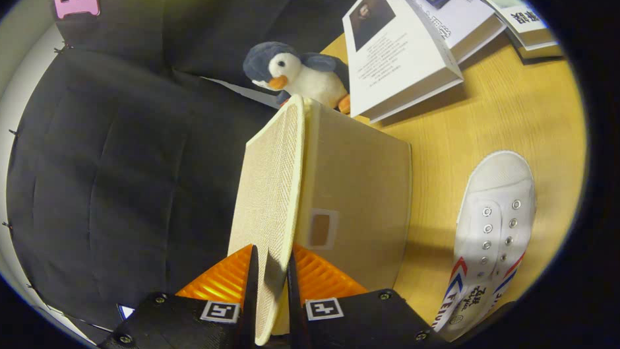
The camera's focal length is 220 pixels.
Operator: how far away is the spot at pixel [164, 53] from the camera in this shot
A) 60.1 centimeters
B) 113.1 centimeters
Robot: A)
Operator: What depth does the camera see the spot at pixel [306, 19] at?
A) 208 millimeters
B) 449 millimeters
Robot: B)
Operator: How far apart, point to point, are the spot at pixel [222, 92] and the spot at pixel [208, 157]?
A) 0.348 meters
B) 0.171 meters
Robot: A)
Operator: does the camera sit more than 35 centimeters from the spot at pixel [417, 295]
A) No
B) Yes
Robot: A)
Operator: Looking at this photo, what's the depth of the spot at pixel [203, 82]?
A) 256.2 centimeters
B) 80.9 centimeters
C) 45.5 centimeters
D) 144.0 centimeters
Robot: B)
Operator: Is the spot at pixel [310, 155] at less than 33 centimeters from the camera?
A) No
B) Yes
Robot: B)
